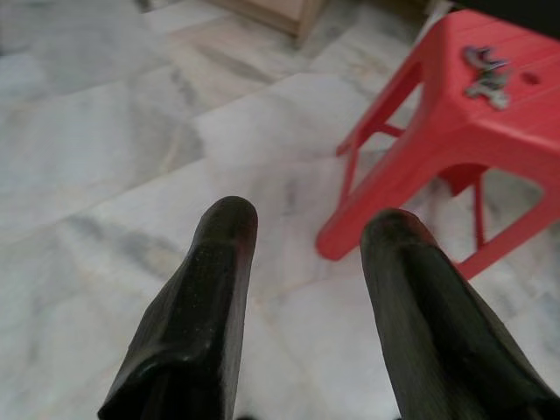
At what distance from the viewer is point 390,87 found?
0.70 m

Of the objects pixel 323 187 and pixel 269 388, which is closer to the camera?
pixel 269 388

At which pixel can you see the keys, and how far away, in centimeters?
(485,73), 46.2 centimeters

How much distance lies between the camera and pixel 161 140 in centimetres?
84.9

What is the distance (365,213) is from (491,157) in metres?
0.22

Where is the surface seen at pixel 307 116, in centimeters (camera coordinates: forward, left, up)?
(95.6, -6.7, 24.9)

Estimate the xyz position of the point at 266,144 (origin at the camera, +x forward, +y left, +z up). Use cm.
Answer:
(89.0, 4.1, 16.2)

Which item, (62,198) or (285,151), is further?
(285,151)

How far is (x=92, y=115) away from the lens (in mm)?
849

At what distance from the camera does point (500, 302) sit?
818 millimetres

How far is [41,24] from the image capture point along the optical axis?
3.057 feet

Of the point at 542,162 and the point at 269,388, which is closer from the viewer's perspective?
the point at 542,162

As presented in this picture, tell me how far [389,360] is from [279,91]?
0.97 m

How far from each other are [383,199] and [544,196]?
0.720ft

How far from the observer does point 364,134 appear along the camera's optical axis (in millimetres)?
806

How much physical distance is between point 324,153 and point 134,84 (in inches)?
20.39

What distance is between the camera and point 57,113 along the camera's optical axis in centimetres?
83.9

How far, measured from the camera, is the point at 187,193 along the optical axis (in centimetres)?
79.9
